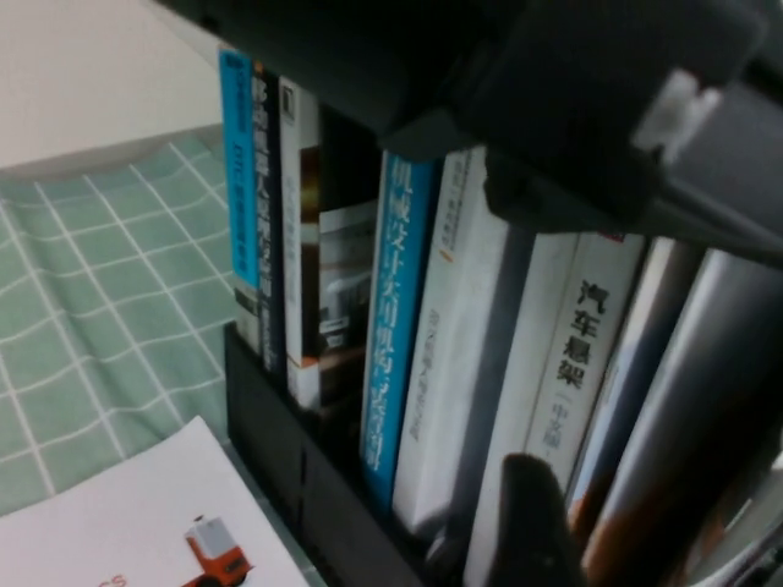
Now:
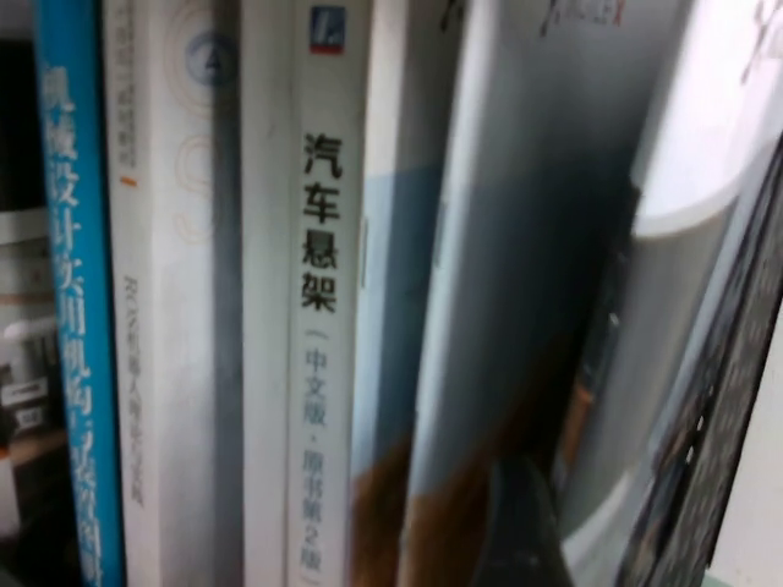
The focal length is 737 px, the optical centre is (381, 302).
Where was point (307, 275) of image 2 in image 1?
[565, 362]
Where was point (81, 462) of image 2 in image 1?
[377, 398]
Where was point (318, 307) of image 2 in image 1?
[568, 382]
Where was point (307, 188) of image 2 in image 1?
[577, 312]
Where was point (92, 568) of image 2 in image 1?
[373, 458]
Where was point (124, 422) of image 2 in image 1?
[412, 389]
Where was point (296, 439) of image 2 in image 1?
[534, 447]
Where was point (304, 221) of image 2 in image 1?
[569, 330]
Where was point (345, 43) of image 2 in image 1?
[625, 238]
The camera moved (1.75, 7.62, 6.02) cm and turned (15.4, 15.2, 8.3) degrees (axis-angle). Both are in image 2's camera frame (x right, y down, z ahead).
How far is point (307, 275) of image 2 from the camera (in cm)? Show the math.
Match in image 1: (565, 362)
Lens distortion: small
Corrected for the turn = (565, 362) rotated by (-15.4, -15.2, -8.3) degrees = (391, 552)
Shift in y = 552 - 275 = 277 px
Pixels from centre = 552 - 302 = 250 px
Depth = (focal length * move down - pixels from centre * move ahead) / shift = (737 * 7.62 - 250 * 6.02) / 277 = (5615.94 - 1505) / 277 = 4110.94 / 277 = 14.8 cm
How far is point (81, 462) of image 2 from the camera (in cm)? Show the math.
Match in image 1: (377, 398)
Lens distortion: small
Corrected for the turn = (377, 398) rotated by (-15.4, -15.2, -8.3) degrees = (199, 635)
Shift in y = 635 - 462 = 173 px
Pixels from centre = 635 - 302 = 333 px
Depth = (focal length * move down - pixels from centre * move ahead) / shift = (737 * 7.62 - 333 * 6.02) / 173 = (5615.94 - 2004.66) / 173 = 3611.28 / 173 = 20.9 cm
